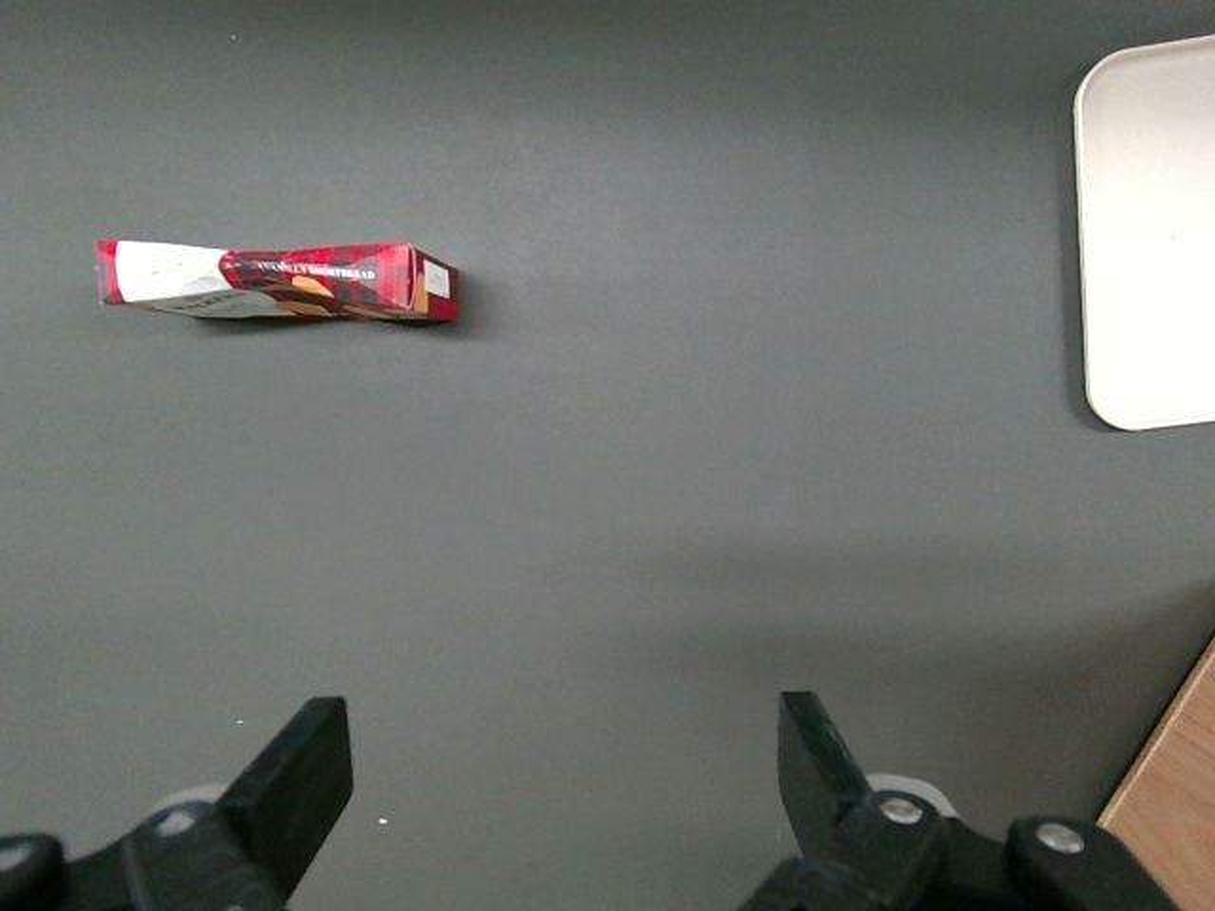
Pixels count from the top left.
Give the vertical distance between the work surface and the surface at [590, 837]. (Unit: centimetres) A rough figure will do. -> 0 centimeters
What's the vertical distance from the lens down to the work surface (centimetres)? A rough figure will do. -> 56 centimeters
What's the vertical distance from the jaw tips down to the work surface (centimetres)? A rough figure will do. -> 41 centimeters
